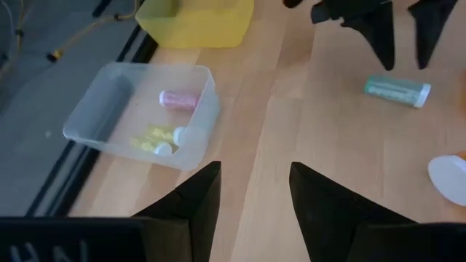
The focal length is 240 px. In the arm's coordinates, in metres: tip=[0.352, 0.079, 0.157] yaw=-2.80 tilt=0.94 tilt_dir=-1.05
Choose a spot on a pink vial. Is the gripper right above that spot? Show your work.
Pink vial: at (173, 100)
Where the gripper would land: (282, 235)
Offset right in the image ≈ -0.139 m
Offset up in the image ≈ 0.186 m
Image right, in the arm's axes = (cos(yaw), sin(yaw)) = (cos(-2.80), sin(-2.80)) = (-0.942, -0.335)
Image up, in the arm's axes = (-sin(yaw), cos(yaw)) = (0.335, -0.942)
Move = offset right × image right + offset up × image up = -0.139 × (-0.942, -0.335) + 0.186 × (0.335, -0.942) = (0.193, -0.129) m
New position = tip + move = (0.352, 0.079) + (0.193, -0.129) = (0.545, -0.050) m
Distance to move = √(0.193² + (-0.129)²) = 0.232 m
Lined up (within 0.02 m)? 0.232 ≥ 0.02, so no
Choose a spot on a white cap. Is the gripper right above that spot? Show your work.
White cap: at (447, 166)
Where the gripper would land: (282, 235)
Offset right in the image ≈ 0.153 m
Offset up in the image ≈ 0.045 m
Image right, in the arm's axes = (cos(yaw), sin(yaw)) = (cos(-2.80), sin(-2.80)) = (-0.942, -0.335)
Image up, in the arm's axes = (-sin(yaw), cos(yaw)) = (0.335, -0.942)
Move = offset right × image right + offset up × image up = 0.153 × (-0.942, -0.335) + 0.045 × (0.335, -0.942) = (-0.129, -0.094) m
New position = tip + move = (0.352, 0.079) + (-0.129, -0.094) = (0.223, -0.015) m
Distance to move = √((-0.129)² + (-0.094)²) = 0.160 m
Lined up (within 0.02 m)? 0.160 ≥ 0.02, so no
